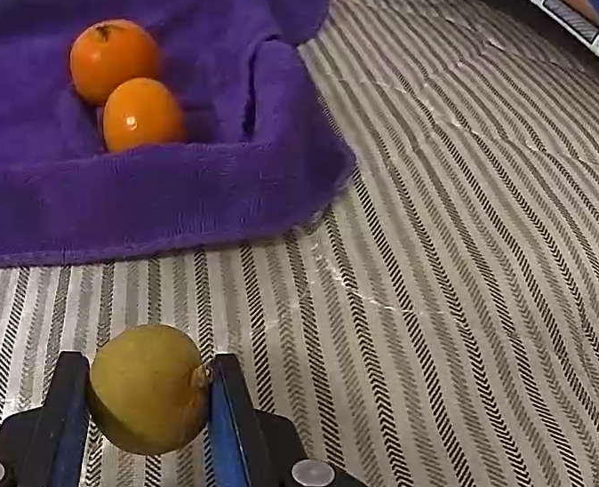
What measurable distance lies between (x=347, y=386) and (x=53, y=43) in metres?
0.268

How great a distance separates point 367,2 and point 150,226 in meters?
0.259

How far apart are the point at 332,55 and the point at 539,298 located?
17.9 centimetres

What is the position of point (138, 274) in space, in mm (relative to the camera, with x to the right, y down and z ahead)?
(-54, 11, 179)

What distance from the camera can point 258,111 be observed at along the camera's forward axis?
19.6 centimetres

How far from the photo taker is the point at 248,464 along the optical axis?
0.261 feet

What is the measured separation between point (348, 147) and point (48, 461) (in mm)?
175

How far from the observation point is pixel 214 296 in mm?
174

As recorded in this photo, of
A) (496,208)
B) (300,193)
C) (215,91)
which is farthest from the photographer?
(215,91)

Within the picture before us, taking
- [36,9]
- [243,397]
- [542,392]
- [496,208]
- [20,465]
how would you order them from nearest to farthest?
[20,465], [243,397], [542,392], [496,208], [36,9]

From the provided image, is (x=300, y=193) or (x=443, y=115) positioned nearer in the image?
(x=300, y=193)

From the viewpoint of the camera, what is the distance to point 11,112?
9.50 inches

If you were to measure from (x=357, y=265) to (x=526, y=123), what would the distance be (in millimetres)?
131

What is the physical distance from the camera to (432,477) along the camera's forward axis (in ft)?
0.435

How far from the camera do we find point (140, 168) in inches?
6.37

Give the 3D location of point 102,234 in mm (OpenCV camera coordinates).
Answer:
(-64, -3, 172)

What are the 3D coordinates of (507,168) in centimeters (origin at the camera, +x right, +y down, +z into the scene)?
(9.2, -3.1, 22.4)

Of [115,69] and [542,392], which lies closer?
[542,392]

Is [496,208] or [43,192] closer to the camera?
[43,192]

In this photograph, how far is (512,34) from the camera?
32.5cm

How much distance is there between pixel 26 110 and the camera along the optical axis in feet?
0.796

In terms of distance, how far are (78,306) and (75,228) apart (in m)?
0.026

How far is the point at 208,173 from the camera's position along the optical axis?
165 mm
